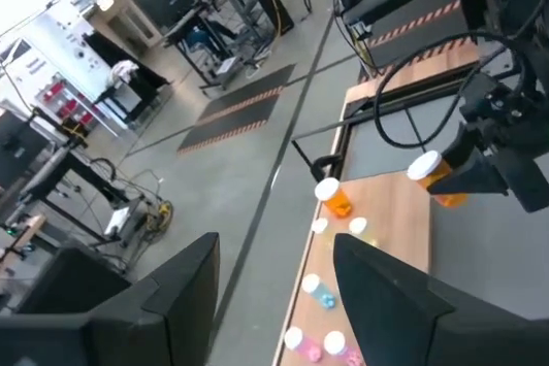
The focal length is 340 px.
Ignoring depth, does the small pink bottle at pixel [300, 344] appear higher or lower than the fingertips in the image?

Lower.

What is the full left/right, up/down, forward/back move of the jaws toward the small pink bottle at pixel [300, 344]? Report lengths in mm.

58 mm to the right; 281 mm down; 241 mm forward.

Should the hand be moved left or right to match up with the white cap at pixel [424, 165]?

Right.

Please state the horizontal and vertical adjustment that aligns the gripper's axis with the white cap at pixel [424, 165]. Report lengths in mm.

209 mm to the right; 58 mm down.

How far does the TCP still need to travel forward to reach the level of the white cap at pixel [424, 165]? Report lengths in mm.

303 mm.

